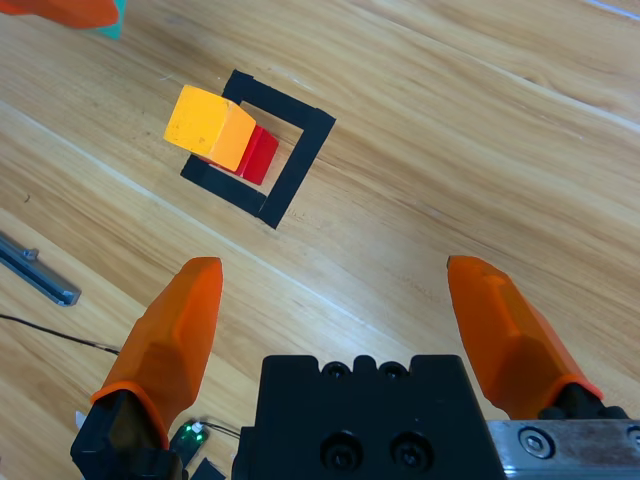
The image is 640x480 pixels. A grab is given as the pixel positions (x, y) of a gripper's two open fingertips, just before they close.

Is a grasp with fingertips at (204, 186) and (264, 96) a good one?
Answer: Yes

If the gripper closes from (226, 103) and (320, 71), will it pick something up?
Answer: No

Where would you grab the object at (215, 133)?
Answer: [[194, 185], [242, 83]]

